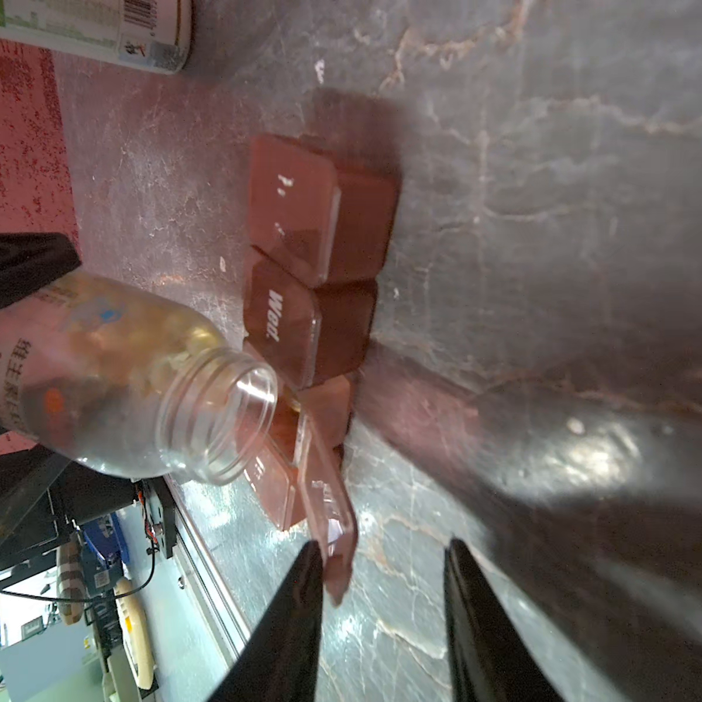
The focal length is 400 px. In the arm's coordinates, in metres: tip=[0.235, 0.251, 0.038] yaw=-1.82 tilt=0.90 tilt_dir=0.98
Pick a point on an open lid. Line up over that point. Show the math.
Open lid: pixel (330, 522)
Where the gripper would land: (440, 521)
Gap right in the picture ~ -0.018 m
Gap up in the picture ~ 0.002 m
Picture right, in the arm's axes = (cos(yaw), sin(yaw)) = (cos(-1.82), sin(-1.82)) = (-0.247, -0.969)
Picture up, in the arm's axes = (-sin(yaw), cos(yaw)) = (0.969, -0.247)
Move = gap right * picture right + gap up * picture up = -0.018 * (-0.247, -0.969) + 0.002 * (0.969, -0.247) = (0.006, 0.017) m
Goal = tip + move = (0.235, 0.251) + (0.006, 0.017) = (0.241, 0.268) m
Length of the move = sqrt(0.006**2 + 0.017**2) = 0.018 m
Lined up to begin with (within 0.02 m)? 0.018 < 0.02, so yes
